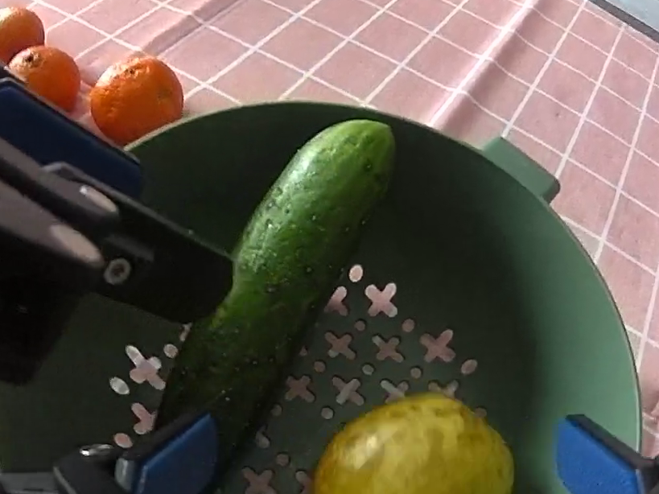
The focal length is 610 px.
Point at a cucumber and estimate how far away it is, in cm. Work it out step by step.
Pixel: (301, 234)
Endpoints: (233, 254), (323, 305)
Size in pixels = √((323 - 233)² + (305 - 254)²) = 103 px
Actual size ≈ 3.3 cm
Depth = focal length × actual size / size in pixels = 610 × 3.3 / 103 = 19.5 cm
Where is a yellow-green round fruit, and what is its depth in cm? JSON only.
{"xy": [413, 485], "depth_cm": 16.8}
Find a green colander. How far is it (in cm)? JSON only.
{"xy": [471, 292], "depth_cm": 23.4}
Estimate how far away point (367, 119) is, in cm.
20.6
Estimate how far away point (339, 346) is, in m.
0.250
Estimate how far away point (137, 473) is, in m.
0.094
